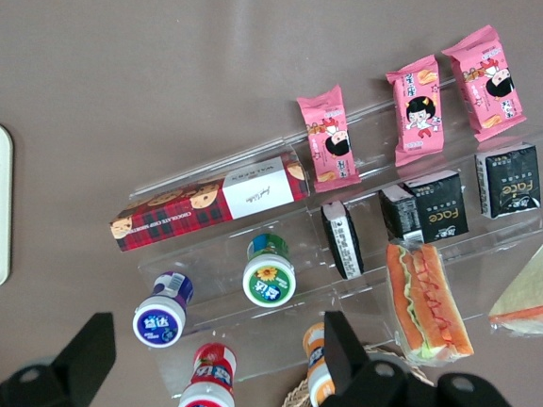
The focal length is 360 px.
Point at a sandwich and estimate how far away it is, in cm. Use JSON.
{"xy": [431, 322], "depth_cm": 30.3}
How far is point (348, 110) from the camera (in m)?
0.50
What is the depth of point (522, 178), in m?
0.39
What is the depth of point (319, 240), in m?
0.50
